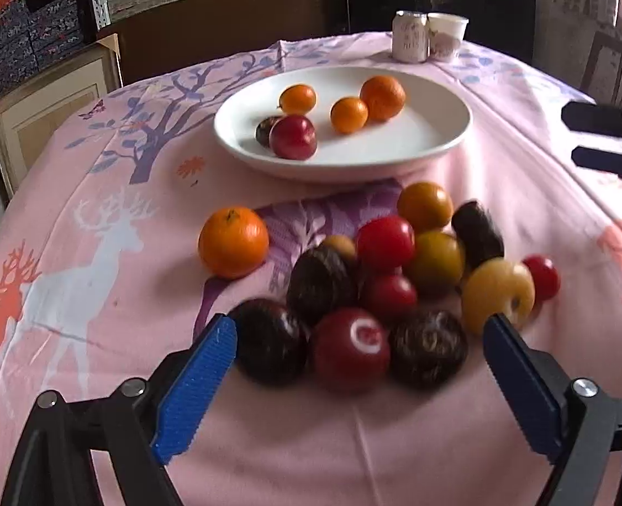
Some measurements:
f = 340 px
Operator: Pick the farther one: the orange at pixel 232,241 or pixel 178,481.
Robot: The more distant is the orange at pixel 232,241.
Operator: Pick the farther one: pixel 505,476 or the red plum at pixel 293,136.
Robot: The more distant is the red plum at pixel 293,136.
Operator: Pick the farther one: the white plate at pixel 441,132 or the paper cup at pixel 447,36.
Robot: The more distant is the paper cup.
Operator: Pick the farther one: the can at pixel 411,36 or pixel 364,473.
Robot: The more distant is the can at pixel 411,36.
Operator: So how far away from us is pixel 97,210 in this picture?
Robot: Roughly 286 mm.
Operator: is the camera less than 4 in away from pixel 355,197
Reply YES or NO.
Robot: NO
